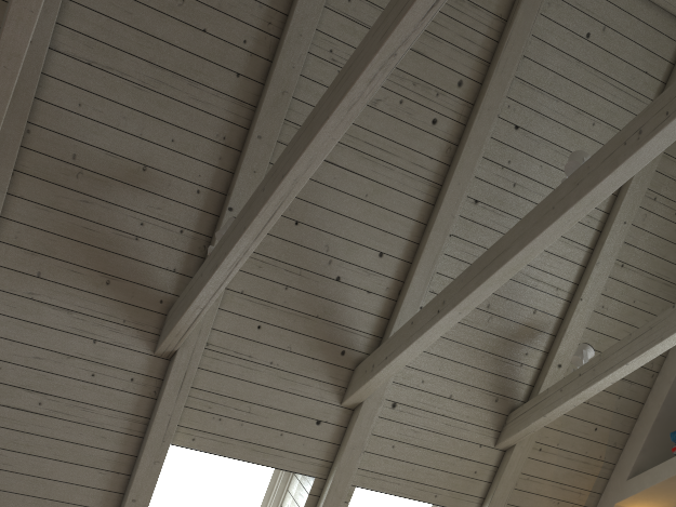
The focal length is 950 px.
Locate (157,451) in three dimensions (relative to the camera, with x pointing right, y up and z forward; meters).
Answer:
(-0.52, -0.57, 2.73)

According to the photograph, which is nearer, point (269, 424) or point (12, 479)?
point (12, 479)

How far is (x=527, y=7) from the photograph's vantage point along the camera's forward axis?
2834mm

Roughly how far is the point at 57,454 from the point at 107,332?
382 millimetres

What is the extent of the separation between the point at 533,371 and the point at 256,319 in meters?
0.98

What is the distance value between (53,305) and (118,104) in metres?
0.55

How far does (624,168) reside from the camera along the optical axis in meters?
2.08

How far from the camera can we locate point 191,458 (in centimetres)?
309

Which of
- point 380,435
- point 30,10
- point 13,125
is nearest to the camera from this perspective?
point 30,10

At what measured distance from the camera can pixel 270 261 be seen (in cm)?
277

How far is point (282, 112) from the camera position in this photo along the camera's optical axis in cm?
266

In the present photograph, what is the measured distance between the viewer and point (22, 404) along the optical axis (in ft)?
8.60

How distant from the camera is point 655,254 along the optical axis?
3.22 meters

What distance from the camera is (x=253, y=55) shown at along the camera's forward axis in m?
2.65

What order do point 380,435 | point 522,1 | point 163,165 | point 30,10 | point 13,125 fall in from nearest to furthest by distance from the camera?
point 30,10
point 13,125
point 163,165
point 522,1
point 380,435

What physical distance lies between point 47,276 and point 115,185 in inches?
11.7

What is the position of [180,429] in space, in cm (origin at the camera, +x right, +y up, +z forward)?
(-47, -52, 278)

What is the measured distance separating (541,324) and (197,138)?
4.14ft

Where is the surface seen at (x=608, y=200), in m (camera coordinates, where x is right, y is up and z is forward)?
(0.87, 0.17, 3.11)

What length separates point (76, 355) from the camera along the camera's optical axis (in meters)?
2.64

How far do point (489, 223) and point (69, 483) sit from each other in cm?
147

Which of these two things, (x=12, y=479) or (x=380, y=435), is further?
(x=380, y=435)
